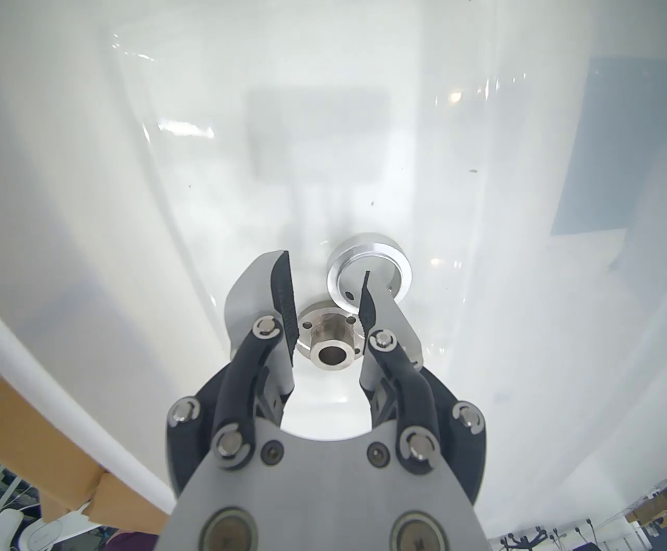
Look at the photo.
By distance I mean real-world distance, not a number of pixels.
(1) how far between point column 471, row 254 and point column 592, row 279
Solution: 10 centimetres.
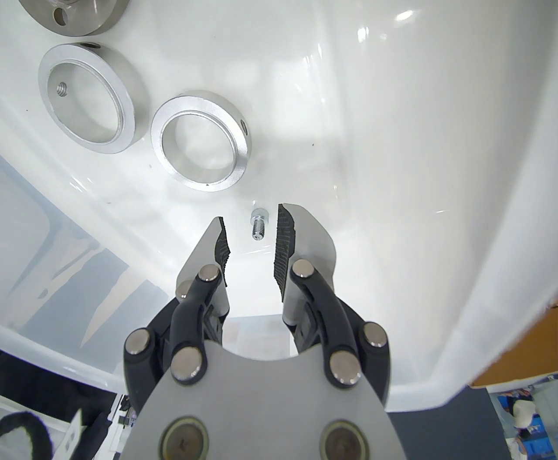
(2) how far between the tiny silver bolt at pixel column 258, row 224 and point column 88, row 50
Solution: 11 centimetres.
